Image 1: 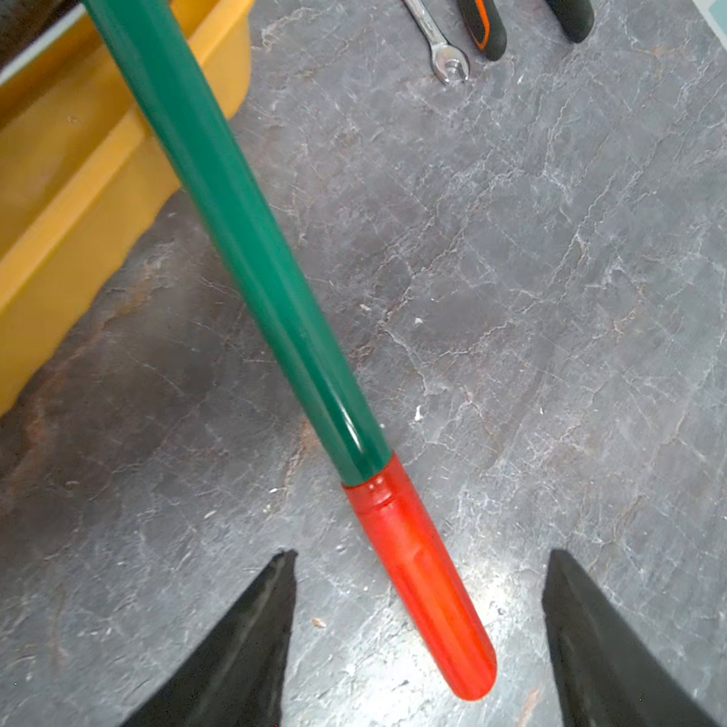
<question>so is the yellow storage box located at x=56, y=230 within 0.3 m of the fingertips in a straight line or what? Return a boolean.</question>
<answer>true</answer>
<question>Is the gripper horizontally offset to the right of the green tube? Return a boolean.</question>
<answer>true</answer>
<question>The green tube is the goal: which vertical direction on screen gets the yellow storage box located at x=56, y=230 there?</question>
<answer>up</answer>
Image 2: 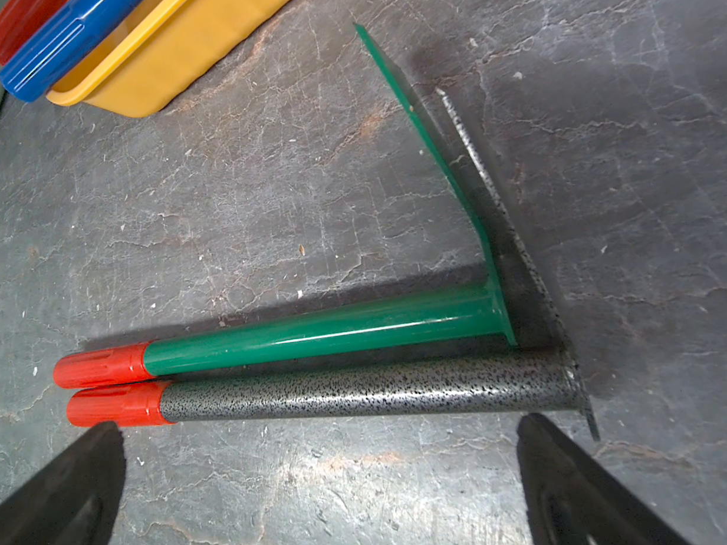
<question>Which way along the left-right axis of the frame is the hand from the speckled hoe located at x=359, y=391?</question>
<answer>left</answer>
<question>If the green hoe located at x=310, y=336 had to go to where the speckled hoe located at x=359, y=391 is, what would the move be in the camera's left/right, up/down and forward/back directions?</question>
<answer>right: 0.023 m / down: 0.017 m / back: 0.025 m</answer>
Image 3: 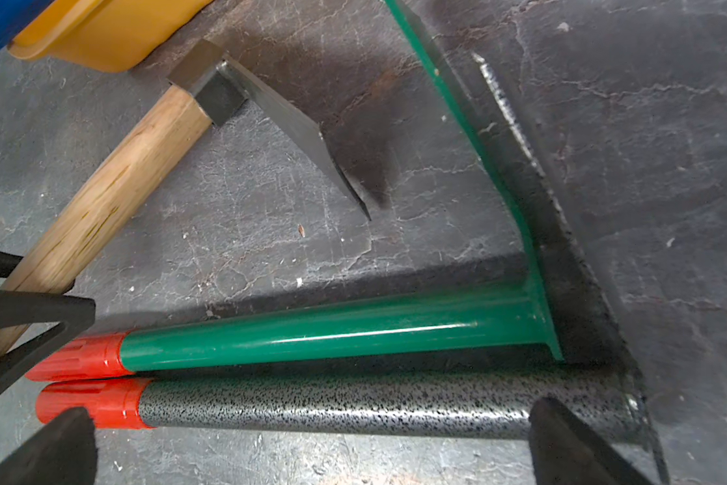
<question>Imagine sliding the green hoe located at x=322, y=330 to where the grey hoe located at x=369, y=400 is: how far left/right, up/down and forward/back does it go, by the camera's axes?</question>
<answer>right: 0.018 m / down: 0.019 m / back: 0.021 m</answer>
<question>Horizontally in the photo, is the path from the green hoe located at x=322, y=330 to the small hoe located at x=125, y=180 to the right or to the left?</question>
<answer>left</answer>
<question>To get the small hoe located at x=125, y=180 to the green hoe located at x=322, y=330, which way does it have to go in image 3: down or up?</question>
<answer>down</answer>
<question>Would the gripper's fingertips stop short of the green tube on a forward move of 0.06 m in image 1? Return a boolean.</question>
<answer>true</answer>
